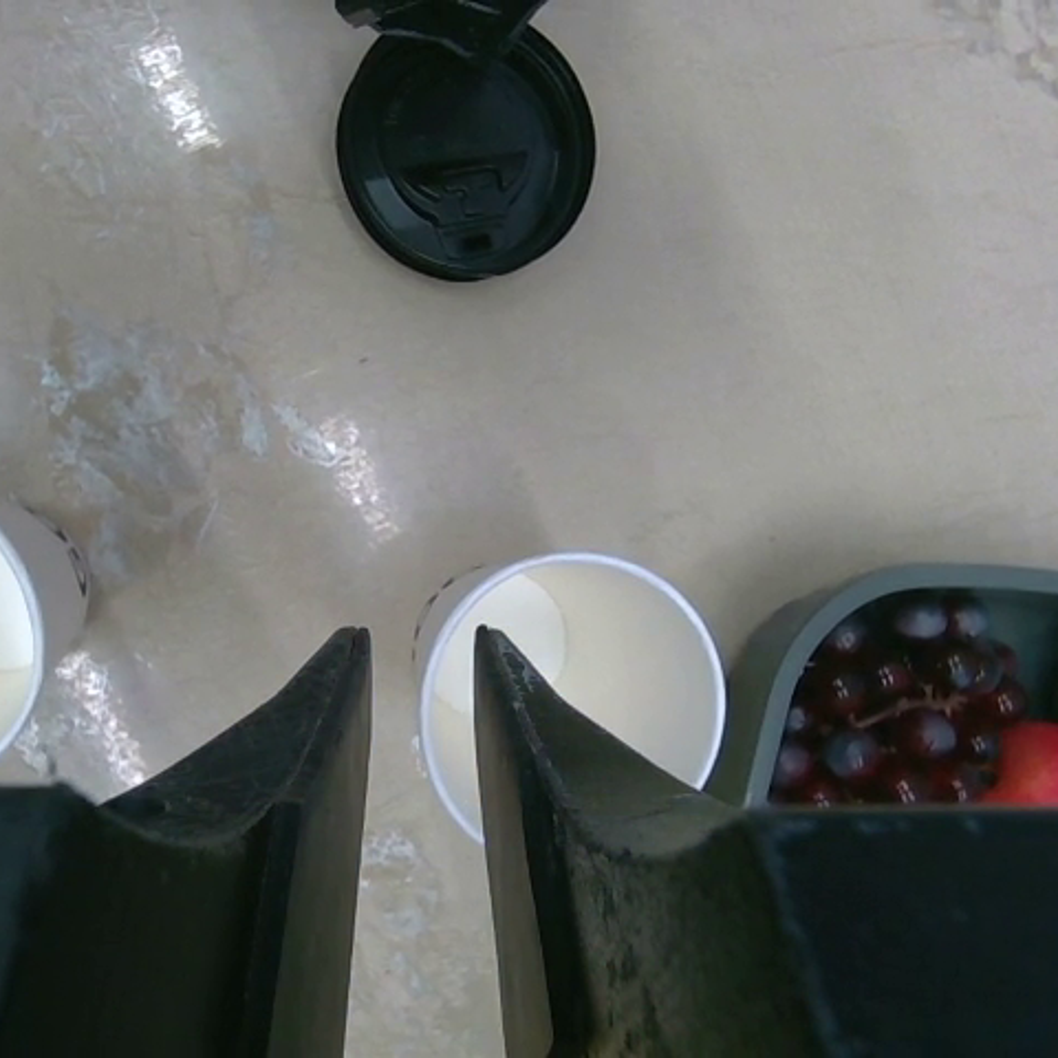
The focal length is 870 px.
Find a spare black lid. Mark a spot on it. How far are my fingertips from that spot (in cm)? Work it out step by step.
Where the fingertips would meet: pixel (421, 646), depth: about 14.9 cm
Spare black lid: pixel (463, 144), depth: about 32.1 cm
Forward = object depth - fingertip depth = 32.1 - 14.9 = 17.2 cm
Right of the fingertips: about 1.4 cm
Down from the fingertips: about -16.6 cm
Total distance = sqrt(forward^2 + right^2 + down^2) = sqrt(17.2^2 + 1.4^2 + (-16.6)^2) = 23.9 cm
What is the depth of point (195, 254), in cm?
32.3
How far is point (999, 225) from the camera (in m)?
0.371
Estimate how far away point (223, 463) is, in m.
0.330
